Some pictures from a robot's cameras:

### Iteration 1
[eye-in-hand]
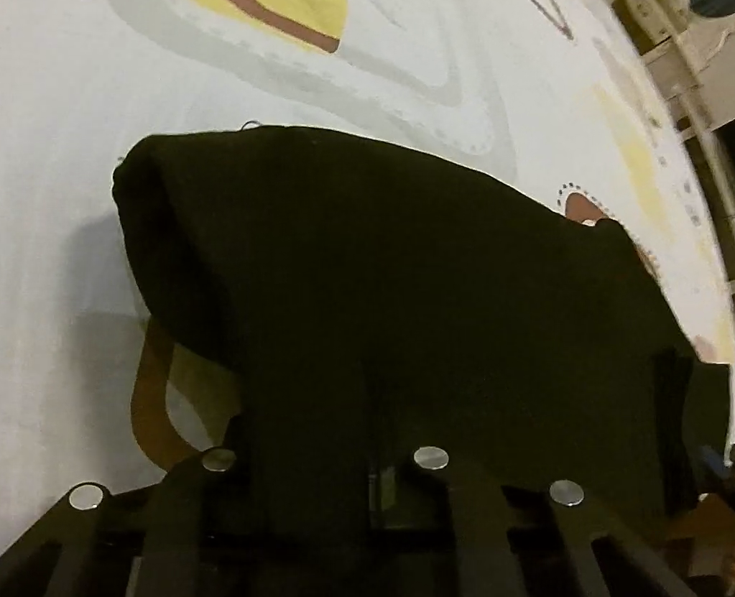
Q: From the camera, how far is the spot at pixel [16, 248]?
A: 0.088m
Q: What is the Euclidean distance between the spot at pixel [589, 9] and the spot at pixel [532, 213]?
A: 0.980m
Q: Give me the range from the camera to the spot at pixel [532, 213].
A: 0.205m
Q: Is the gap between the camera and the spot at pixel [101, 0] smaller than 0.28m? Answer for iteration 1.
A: yes
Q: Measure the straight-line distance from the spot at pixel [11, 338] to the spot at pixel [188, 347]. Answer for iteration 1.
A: 0.048m

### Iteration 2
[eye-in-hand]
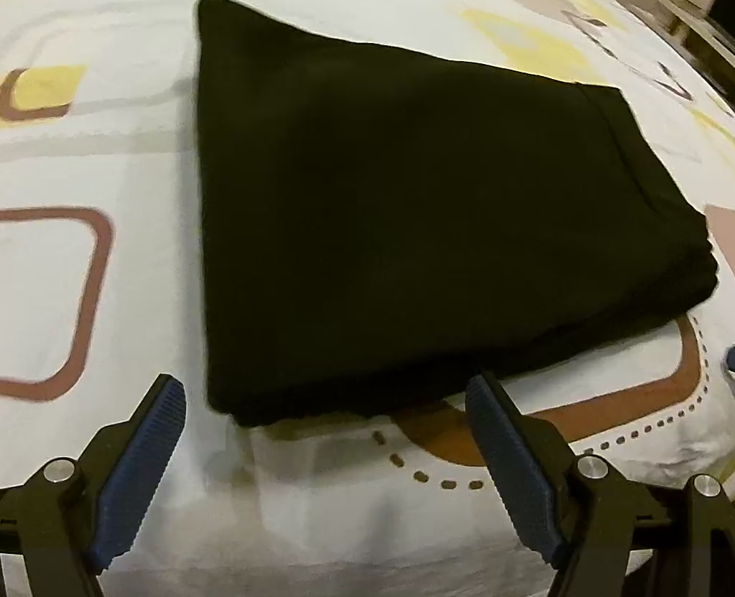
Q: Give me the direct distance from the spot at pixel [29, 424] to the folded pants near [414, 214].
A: 0.167m
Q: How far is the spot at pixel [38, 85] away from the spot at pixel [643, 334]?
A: 0.424m
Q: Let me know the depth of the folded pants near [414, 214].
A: 0.161m
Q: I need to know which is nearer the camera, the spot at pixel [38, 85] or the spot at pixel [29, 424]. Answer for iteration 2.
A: the spot at pixel [29, 424]
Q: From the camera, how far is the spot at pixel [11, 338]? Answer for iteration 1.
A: 0.083m
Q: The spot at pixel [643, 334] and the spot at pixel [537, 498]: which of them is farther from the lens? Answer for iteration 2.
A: the spot at pixel [643, 334]
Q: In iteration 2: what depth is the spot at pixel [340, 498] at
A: 0.146m
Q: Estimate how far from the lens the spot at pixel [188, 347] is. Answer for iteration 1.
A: 0.108m
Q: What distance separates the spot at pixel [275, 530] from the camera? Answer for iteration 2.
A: 0.134m
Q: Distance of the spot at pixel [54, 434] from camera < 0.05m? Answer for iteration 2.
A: no
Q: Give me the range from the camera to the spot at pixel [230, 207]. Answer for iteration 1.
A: 0.103m
